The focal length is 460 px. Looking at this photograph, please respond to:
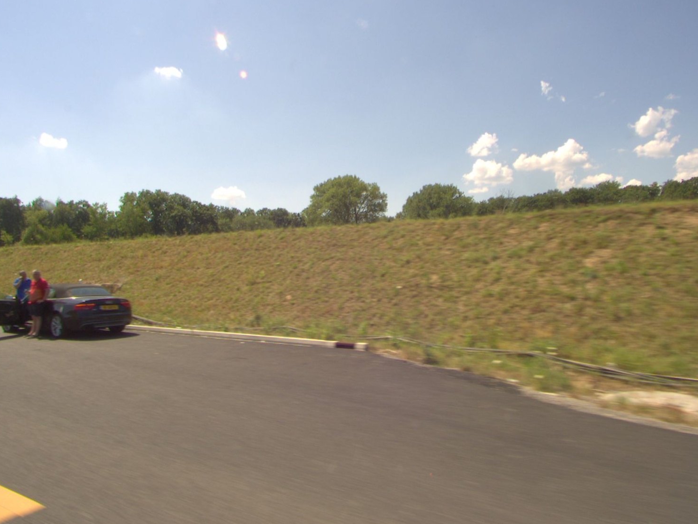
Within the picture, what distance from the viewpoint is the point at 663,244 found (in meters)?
10.6

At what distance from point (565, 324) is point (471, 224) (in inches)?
208

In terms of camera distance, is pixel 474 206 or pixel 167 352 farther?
pixel 474 206

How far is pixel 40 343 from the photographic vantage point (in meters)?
10.8

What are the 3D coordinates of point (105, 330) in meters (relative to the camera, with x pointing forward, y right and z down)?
(13.50, -7.25, 1.96)

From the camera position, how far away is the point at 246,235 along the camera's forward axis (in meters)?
19.3

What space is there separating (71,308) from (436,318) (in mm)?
9223

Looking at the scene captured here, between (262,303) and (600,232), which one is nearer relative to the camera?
(600,232)

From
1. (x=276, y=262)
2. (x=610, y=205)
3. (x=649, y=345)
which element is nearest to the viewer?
(x=649, y=345)

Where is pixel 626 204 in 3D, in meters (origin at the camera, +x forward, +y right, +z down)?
(13.01, 7.60, -1.51)

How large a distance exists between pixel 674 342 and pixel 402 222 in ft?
30.2

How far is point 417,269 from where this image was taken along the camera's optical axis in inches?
514

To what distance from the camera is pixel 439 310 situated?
36.7ft

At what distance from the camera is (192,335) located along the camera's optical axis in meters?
12.7

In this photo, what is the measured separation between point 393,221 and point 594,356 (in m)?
8.93

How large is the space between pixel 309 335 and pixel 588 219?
7.72m

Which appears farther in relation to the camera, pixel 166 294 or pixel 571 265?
pixel 166 294

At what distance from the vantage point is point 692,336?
7.99 metres

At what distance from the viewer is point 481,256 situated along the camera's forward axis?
1242 centimetres

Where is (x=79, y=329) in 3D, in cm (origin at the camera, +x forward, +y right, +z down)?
(1171, -697, 166)

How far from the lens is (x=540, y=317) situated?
9845mm

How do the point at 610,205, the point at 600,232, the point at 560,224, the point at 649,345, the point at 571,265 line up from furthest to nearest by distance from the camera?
1. the point at 610,205
2. the point at 560,224
3. the point at 600,232
4. the point at 571,265
5. the point at 649,345

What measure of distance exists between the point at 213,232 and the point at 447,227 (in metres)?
11.2
